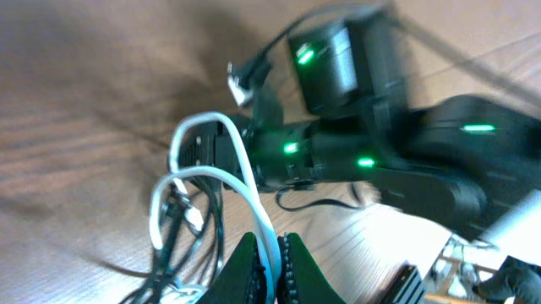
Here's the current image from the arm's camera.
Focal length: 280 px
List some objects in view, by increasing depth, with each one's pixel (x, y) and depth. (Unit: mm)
- black cable: [208, 258]; 325 mm
- black cable: [219, 263]; 328 mm
- black cable: [331, 202]; 459 mm

